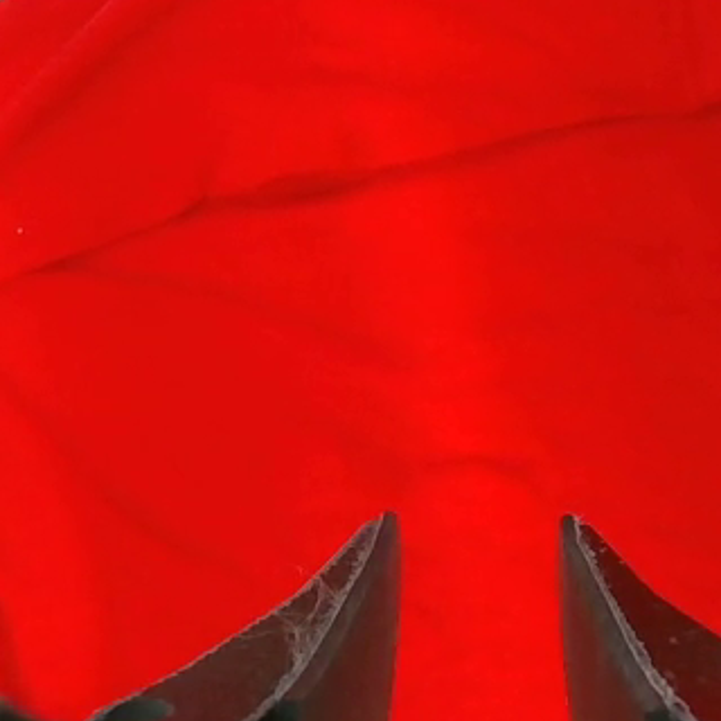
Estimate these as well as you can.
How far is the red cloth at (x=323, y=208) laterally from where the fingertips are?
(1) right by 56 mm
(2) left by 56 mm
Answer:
2
